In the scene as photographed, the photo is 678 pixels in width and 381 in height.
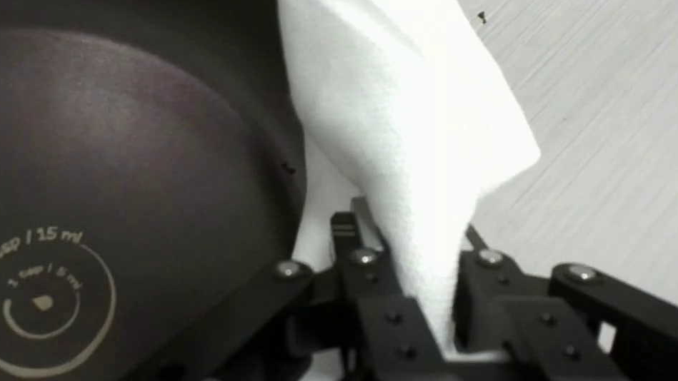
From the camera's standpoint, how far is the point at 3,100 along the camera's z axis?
0.705 feet

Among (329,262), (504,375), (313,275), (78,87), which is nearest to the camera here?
(504,375)

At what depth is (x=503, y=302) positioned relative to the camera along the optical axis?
0.107 metres

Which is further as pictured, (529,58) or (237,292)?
(529,58)

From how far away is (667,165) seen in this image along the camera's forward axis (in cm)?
34.3

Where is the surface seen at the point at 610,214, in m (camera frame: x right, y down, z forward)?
(0.161, 0.014, 0.327)

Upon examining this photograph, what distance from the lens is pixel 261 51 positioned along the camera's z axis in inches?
8.83

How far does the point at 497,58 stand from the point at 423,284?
205 millimetres

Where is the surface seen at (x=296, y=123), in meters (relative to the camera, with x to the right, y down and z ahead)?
(-0.020, -0.031, 0.242)

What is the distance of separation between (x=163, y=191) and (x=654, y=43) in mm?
310

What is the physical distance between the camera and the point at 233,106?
246 millimetres

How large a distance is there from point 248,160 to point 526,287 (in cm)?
15.7

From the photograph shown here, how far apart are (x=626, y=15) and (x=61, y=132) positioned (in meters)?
0.329

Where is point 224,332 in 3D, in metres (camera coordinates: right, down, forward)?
(-0.022, 0.027, 0.100)

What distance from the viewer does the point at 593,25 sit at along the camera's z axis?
32.6 cm

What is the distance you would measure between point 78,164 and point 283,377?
158 millimetres

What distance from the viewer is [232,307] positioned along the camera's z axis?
0.354ft

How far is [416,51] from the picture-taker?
0.142m

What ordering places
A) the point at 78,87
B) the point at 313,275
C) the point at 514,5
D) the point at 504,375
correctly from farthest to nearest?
1. the point at 514,5
2. the point at 78,87
3. the point at 313,275
4. the point at 504,375

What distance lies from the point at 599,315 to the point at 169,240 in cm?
18.1

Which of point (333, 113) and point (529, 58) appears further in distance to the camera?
point (529, 58)

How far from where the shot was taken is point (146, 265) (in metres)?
0.235

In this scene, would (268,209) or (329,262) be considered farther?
(268,209)
